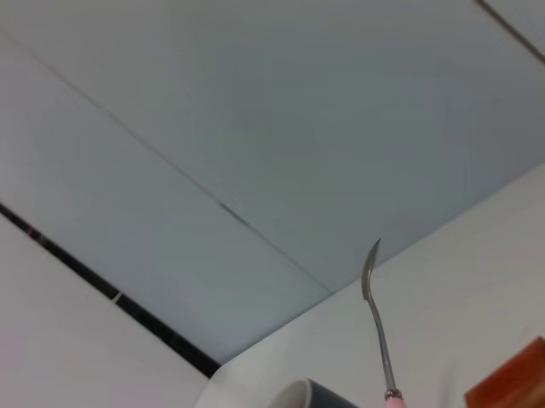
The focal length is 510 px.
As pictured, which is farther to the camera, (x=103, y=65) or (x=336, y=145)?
(x=103, y=65)

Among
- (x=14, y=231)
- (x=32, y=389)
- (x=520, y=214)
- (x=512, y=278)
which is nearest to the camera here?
(x=512, y=278)

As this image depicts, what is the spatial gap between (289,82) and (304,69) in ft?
0.076

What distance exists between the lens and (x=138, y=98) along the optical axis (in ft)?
2.046

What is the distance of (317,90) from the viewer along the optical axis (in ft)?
1.696

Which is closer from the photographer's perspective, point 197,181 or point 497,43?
point 497,43

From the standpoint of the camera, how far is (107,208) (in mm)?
798

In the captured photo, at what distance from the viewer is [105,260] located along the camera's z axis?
90.2 centimetres

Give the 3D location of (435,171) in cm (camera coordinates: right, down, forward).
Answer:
(15.9, -3.4, 52.2)

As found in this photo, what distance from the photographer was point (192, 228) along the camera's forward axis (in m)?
0.743

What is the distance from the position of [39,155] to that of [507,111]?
646 mm

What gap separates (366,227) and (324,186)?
2.80 inches

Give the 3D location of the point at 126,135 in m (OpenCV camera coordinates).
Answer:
(-0.197, -0.091, 0.675)

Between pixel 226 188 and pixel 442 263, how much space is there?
28.7 centimetres

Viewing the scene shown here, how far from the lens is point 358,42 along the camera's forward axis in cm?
46.9

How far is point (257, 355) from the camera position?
0.814 metres

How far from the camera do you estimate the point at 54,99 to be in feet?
2.254

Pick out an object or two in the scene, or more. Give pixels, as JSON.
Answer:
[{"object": "pink spoon", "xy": [386, 359]}]
